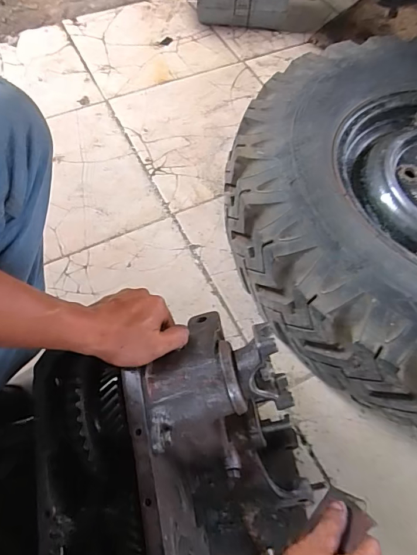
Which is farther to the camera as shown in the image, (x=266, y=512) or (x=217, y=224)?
(x=217, y=224)

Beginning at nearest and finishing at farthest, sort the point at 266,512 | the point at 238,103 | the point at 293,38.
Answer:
the point at 266,512 → the point at 238,103 → the point at 293,38

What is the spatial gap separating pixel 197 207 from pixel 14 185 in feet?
1.687

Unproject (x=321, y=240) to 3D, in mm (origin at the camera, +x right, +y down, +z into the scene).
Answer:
(159, -53, 570)

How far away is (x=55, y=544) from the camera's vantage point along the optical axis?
40.1 centimetres

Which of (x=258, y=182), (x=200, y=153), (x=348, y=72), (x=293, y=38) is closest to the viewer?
(x=258, y=182)

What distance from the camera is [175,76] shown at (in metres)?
1.041

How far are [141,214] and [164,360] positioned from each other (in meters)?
0.440

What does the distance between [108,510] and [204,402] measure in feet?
0.504

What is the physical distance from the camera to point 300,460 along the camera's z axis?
644 mm

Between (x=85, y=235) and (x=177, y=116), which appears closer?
(x=85, y=235)

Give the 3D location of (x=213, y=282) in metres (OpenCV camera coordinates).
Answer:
(0.009, 0.008, 0.771)

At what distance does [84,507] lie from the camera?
0.450 metres

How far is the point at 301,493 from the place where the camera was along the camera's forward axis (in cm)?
51.2

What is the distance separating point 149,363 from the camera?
46.0cm

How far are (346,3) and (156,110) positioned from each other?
2.753 feet

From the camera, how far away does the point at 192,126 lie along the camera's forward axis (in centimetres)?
94.4

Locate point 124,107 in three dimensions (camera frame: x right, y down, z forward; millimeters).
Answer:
(-211, -429, 972)

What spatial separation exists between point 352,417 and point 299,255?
28.8 cm

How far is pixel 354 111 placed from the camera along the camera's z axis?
2.411 feet

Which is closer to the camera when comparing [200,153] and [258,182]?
[258,182]

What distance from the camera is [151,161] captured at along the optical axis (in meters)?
0.900

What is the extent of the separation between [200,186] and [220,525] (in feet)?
1.995
